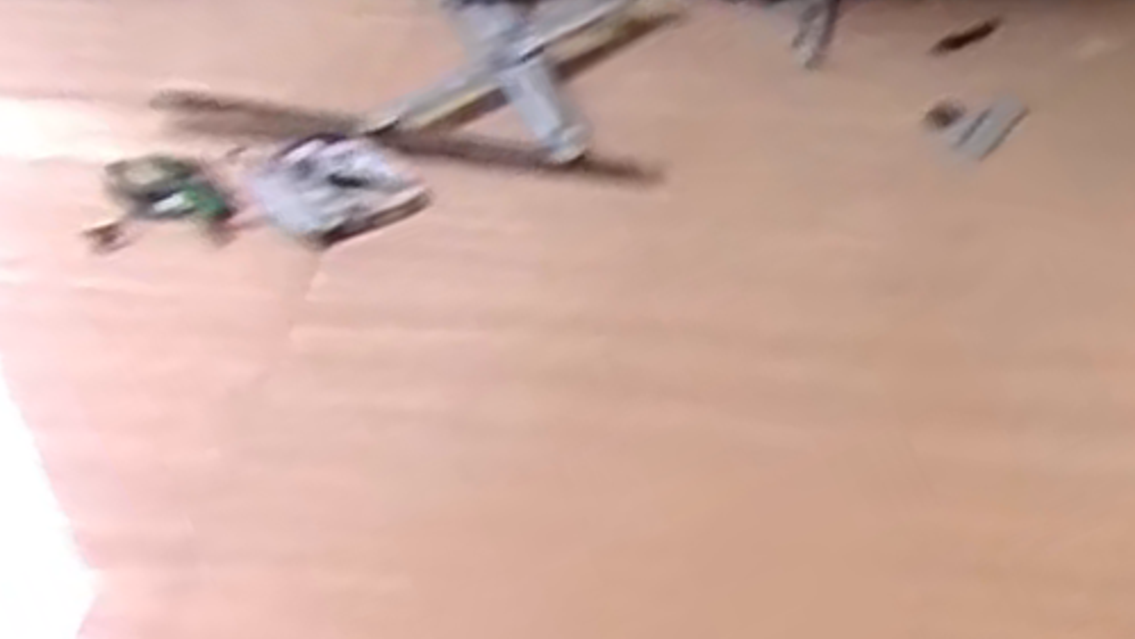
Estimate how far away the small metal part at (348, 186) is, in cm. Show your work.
Edges: (259, 214), (405, 162)
Actual size ≈ 12.9 cm
Apparent size = √((405 − 259)² + (214 − 162)²) = 155 px
Focal length ≈ 1690 px
Distance = focal length × actual size ÷ apparent size = 1690 × 12.9 ÷ 155 = 140.7 cm
